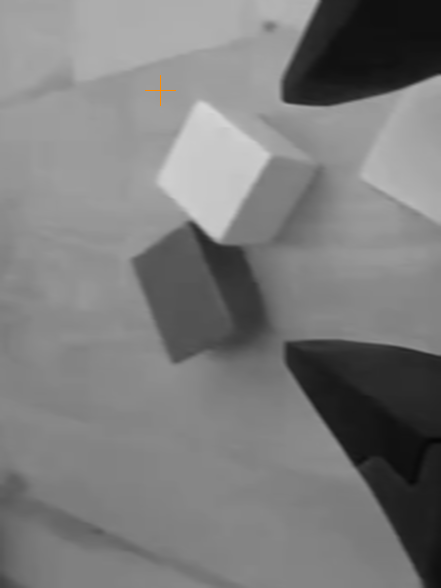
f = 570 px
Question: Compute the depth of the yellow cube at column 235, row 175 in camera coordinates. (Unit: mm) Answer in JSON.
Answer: {"answer_mm": 154}

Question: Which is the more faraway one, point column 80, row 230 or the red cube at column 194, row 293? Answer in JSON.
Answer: {"answer": "point column 80, row 230"}

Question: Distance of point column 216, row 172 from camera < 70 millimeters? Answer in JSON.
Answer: {"answer": false}

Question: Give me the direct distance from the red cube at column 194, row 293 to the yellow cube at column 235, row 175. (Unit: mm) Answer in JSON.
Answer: {"answer_mm": 41}

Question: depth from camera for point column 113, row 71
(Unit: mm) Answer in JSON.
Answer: {"answer_mm": 217}

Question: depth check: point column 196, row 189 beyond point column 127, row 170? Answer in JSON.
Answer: {"answer": false}

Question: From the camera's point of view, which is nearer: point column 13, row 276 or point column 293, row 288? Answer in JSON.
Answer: {"answer": "point column 293, row 288"}

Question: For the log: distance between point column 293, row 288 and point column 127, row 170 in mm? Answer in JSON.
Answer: {"answer_mm": 83}

